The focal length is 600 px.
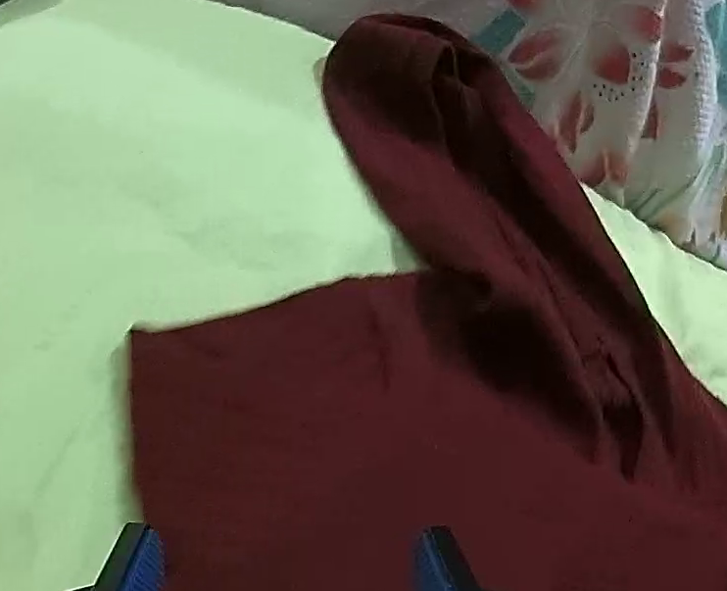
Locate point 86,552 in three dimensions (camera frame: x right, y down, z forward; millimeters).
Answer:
(-84, 78, 160)

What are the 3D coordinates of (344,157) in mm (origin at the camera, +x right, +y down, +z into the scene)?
(-10, -81, 351)

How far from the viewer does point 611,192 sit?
506mm

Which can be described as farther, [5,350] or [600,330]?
[600,330]

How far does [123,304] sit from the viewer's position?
229 millimetres

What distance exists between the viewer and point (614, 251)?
14.23 inches

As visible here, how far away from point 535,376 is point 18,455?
23.2 cm

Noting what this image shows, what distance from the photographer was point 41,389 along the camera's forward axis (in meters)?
0.190

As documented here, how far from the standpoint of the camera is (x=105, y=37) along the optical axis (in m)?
0.328

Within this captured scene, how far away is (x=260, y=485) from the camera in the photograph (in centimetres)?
19.7

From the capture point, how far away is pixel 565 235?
0.359 metres

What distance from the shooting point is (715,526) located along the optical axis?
302 millimetres

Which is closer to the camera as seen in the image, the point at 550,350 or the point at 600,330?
the point at 550,350

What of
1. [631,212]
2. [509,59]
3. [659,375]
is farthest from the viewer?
[631,212]

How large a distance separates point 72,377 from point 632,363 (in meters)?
0.304

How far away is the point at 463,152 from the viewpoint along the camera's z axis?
387 mm

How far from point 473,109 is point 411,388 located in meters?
0.210

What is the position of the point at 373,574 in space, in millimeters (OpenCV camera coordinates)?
(5, 94, 192)

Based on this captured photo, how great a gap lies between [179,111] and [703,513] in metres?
0.381

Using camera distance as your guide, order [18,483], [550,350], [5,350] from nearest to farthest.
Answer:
[18,483] < [5,350] < [550,350]

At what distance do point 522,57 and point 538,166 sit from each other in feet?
0.410

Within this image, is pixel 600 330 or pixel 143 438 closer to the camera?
pixel 143 438

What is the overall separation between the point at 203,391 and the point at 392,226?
157 millimetres
